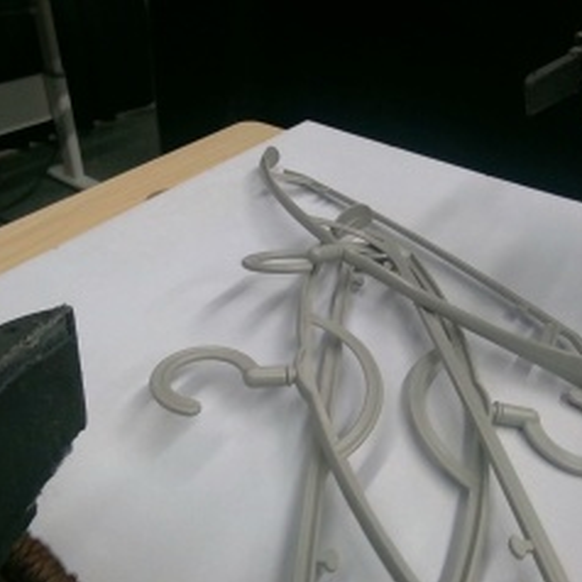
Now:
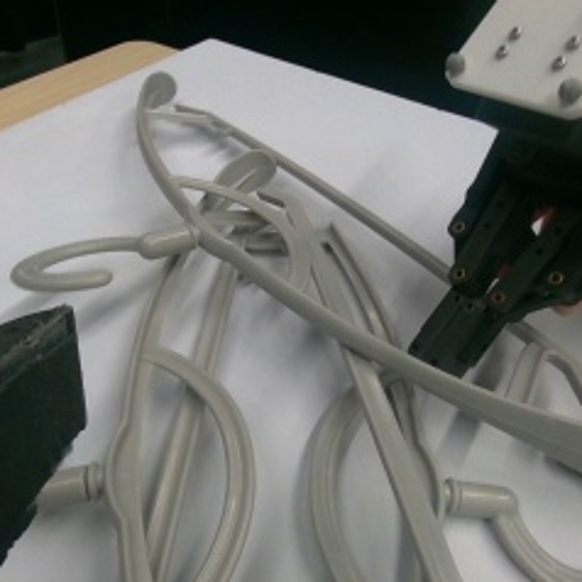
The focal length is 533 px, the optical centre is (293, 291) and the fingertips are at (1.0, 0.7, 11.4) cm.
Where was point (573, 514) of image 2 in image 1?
[576, 427]
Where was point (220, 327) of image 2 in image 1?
[344, 310]
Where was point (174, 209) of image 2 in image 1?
[314, 236]
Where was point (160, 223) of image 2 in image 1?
[294, 248]
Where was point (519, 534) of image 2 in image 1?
[541, 435]
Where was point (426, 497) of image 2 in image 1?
[482, 409]
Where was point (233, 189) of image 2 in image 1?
[348, 226]
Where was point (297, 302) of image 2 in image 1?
[408, 290]
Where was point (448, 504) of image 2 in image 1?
[494, 417]
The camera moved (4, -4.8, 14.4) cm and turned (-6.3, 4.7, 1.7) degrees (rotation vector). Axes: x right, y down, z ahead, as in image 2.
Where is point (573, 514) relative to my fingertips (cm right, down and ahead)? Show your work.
In image 1: (576, 427)
Lens distortion: small
Without the rotation = (576, 427) rotated by (6.3, -4.7, -1.7) degrees = (520, 355)
Shift in y = 355 - 514 = -159 px
Pixels from centre = 355 - 291 = 64 px
Depth = (focal length * move down - pixels from centre * move ahead) / shift = (533 * (-4.8) - 64 * 14.4) / (-159) = (-2558.4 - 921.6) / (-159) = -3480 / (-159) = 21.9 cm
Right of the camera ~ 11.6 cm
Down from the camera ~ 9.3 cm
From the fingertips = (right, down, depth) - fingertips = (11.6, 9.3, 21.9) - (1.0, 0.7, 11.4) = (10.6, 8.6, 10.5) cm
Between the fingers? no
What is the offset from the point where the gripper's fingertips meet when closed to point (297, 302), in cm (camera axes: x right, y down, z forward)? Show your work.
In image 1: (408, 290)
Lens distortion: small
Without the rotation = (408, 290) rotated by (6.3, -4.7, -1.7) degrees = (363, 229)
Shift in y = 229 - 302 = -73 px
Pixels from centre = 229 - 291 = -62 px
Depth = (focal length * move down - pixels from centre * move ahead) / shift = (533 * (-4.8) - (-62) * 14.4) / (-73) = (-2558.4 - (-892.8)) / (-73) = -1665.6 / (-73) = 22.8 cm
Right of the camera = (x - centre x) * depth / focal length = (297 - 293) * 22.8 / 533 = 0.2 cm
Down from the camera = (y - centre y) * depth / focal length = (302 - 291) * 22.8 / 533 = 0.5 cm
From the fingertips = (right, down, depth) - fingertips = (0.2, 0.5, 22.8) - (1.0, 0.7, 11.4) = (-0.8, -0.2, 11.4) cm
Between the fingers? no
